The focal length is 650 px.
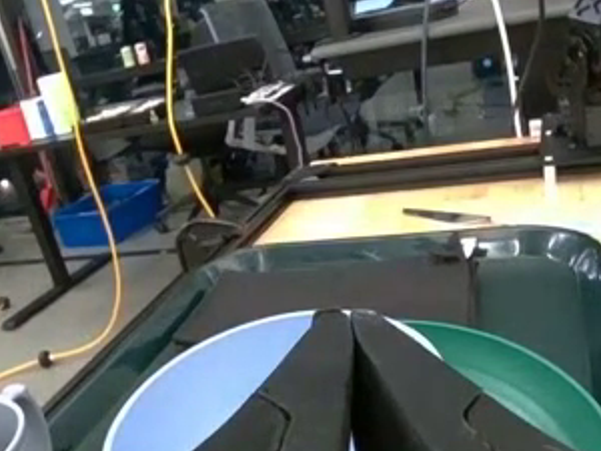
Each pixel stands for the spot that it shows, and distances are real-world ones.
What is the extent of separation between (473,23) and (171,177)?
2.846m

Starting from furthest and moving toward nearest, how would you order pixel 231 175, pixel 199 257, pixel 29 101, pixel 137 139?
pixel 231 175 > pixel 137 139 > pixel 29 101 > pixel 199 257

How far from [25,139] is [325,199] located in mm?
2023

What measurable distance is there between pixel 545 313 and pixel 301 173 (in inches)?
20.45

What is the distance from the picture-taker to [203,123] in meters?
2.427

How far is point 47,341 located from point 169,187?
4.579 ft

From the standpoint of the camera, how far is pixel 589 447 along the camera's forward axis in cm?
29.3

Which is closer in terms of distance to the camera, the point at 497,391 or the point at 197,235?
the point at 497,391

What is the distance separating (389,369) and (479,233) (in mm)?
524

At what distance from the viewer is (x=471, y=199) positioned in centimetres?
72.9

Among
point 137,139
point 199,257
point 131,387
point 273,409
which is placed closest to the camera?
point 273,409

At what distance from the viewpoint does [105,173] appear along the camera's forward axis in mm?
3768

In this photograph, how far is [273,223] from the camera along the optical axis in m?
0.792

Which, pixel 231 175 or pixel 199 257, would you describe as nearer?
pixel 199 257

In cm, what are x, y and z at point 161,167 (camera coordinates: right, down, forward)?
(-81.0, -33.6, 375.7)

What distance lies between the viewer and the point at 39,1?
3737 millimetres

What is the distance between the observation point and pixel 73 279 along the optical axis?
3160 millimetres

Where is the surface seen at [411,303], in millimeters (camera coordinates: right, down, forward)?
(86, 61, 503)

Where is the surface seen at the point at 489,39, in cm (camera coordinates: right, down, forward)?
(32.3, -31.9, 111.4)

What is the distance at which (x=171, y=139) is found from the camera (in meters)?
2.626

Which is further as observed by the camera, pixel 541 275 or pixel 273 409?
pixel 541 275

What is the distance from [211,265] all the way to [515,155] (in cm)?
42.3

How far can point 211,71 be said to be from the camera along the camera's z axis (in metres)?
2.681
